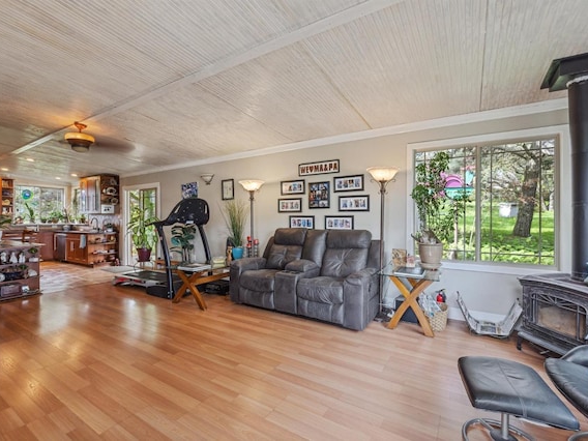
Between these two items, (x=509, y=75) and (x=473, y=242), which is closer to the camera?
(x=509, y=75)

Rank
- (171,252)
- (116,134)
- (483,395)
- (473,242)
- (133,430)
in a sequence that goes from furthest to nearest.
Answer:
1. (171,252)
2. (116,134)
3. (473,242)
4. (133,430)
5. (483,395)

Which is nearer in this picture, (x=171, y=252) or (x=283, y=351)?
(x=283, y=351)

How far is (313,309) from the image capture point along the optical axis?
3.32 metres

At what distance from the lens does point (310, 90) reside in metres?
2.79

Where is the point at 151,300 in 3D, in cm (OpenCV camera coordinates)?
(-221, 125, 438)

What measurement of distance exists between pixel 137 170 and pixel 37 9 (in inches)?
228

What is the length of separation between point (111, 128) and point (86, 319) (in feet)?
8.43

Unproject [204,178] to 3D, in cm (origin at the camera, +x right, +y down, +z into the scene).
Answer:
(-183, -86, 575)

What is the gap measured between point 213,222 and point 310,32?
14.8ft

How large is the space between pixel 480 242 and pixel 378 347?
191cm

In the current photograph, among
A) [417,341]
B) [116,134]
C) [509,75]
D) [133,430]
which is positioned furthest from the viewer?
[116,134]

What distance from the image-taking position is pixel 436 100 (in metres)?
2.95

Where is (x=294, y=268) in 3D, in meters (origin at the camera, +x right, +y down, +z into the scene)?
(0.01, 0.64, 3.72)

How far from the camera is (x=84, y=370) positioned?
232 cm

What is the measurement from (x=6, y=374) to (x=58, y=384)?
54cm

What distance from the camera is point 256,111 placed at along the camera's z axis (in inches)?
131

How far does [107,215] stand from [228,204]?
186 inches

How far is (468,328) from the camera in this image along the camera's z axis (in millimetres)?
3127

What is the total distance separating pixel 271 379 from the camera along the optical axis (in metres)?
2.17

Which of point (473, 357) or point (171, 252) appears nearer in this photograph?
point (473, 357)

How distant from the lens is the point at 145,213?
23.9 feet

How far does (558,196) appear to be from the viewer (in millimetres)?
2939
